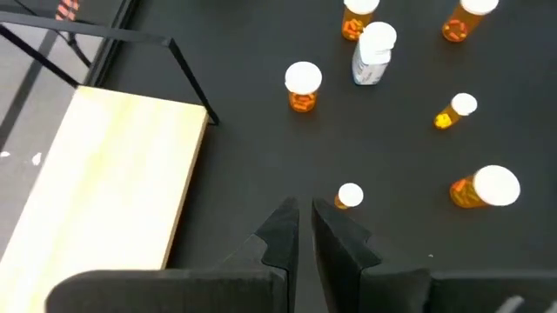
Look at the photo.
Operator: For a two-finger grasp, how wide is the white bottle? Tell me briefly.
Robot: Maybe 4.9 cm.
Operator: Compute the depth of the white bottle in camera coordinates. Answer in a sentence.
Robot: I'd say 35.4 cm.
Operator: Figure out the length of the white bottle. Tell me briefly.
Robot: Probably 8.7 cm.
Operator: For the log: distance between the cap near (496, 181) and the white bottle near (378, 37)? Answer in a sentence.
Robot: It's about 22.0 cm.
